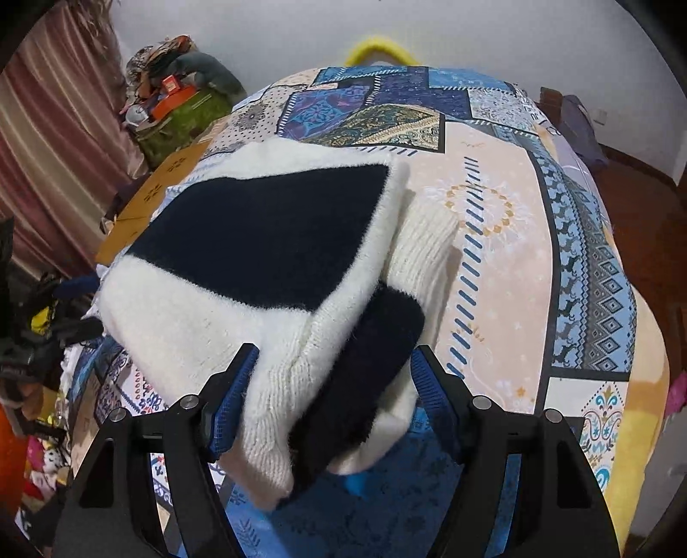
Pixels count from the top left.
What distance separates the point at <391, 89> from the point at <495, 325>?
A. 2557 mm
B. 547 mm
C. 1183 mm
D. 253 mm
B.
Does the gap between the lens and the point at <208, 356> exceed 50 mm?
A. Yes
B. No
A.
How far is the point at <189, 92> to the point at <406, 79>?
A. 445 mm
B. 254 mm
C. 1369 mm
D. 780 mm
C.
